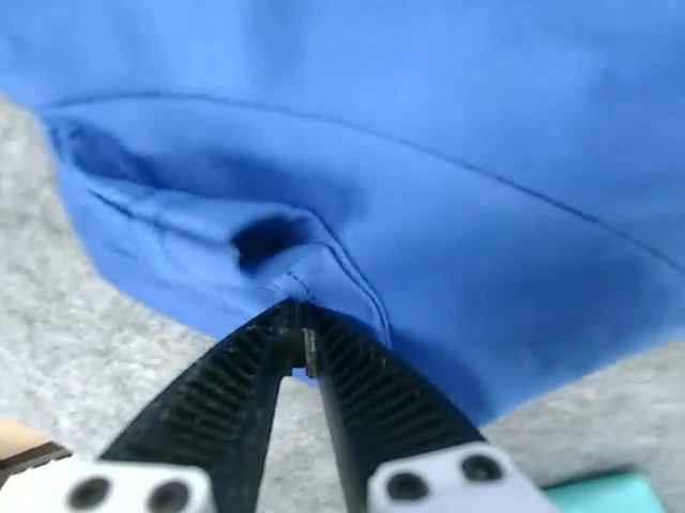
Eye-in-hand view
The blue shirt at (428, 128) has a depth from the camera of 0.093 meters.
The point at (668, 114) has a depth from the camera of 0.084 meters.
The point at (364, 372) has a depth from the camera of 0.102 meters.
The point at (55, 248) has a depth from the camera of 0.123 meters.
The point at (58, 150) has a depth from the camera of 0.102 meters.
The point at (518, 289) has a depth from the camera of 0.109 meters.
